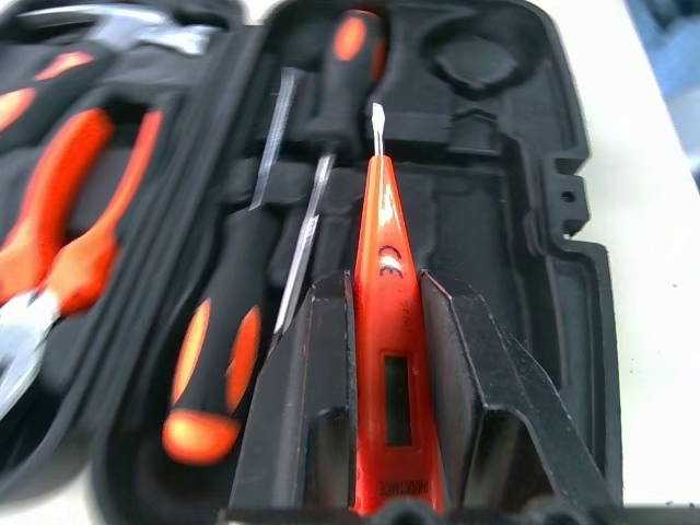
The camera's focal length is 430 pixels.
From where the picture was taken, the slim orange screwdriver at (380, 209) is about 10.8 cm away.
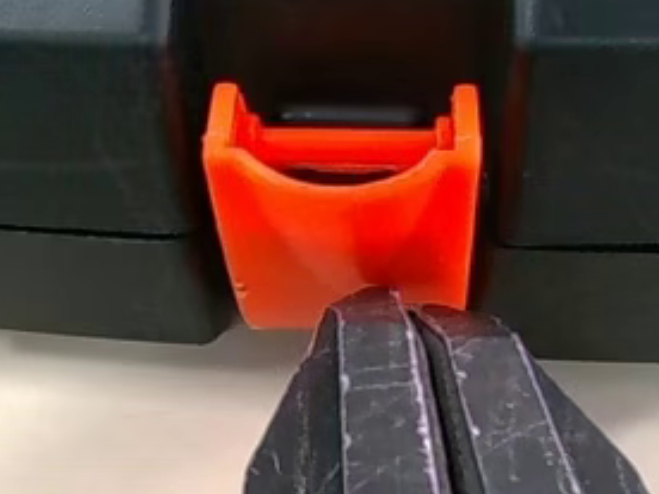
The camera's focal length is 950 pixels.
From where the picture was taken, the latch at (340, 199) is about 9.0 cm away.
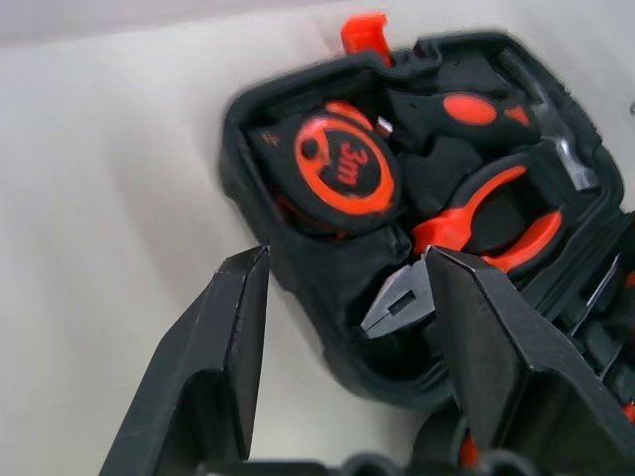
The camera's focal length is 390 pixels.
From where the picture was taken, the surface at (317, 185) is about 15.9 cm away.
